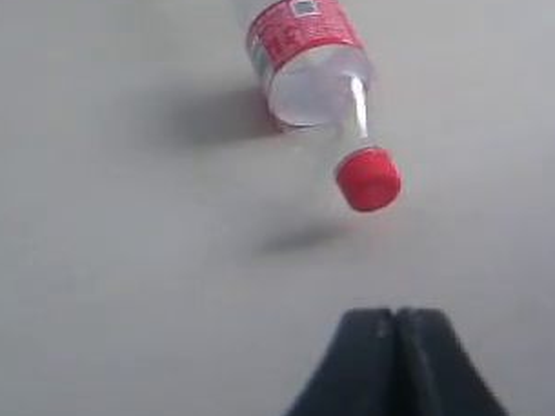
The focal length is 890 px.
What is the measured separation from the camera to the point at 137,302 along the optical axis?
46.3 cm

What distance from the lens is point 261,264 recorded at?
1.539ft

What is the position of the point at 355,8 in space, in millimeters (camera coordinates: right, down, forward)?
(51, -133, 586)

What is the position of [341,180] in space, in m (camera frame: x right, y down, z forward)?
(0.032, -0.014, 0.454)

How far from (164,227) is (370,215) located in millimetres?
109

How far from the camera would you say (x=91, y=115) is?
54.5cm

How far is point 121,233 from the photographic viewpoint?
490mm

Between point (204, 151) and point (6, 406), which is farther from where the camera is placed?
point (204, 151)

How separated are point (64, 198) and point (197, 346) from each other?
0.402 ft

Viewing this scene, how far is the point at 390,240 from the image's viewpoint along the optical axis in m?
0.47

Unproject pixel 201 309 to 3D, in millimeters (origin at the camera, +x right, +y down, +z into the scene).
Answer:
(-37, 50, 456)

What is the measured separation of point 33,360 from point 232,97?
7.40 inches

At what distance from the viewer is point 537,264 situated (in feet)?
1.49

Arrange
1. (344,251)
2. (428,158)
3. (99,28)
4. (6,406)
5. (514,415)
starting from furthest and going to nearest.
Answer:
(99,28), (428,158), (344,251), (6,406), (514,415)

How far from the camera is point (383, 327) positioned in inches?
4.31

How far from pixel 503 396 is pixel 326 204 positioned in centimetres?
14.1

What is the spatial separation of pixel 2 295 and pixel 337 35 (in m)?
0.21

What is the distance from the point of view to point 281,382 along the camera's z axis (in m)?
0.43

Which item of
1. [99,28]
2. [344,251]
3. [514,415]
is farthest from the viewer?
[99,28]

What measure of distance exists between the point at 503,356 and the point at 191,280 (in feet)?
0.52

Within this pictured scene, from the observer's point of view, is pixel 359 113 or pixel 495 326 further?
pixel 359 113

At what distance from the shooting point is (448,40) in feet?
1.84

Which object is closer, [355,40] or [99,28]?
[355,40]
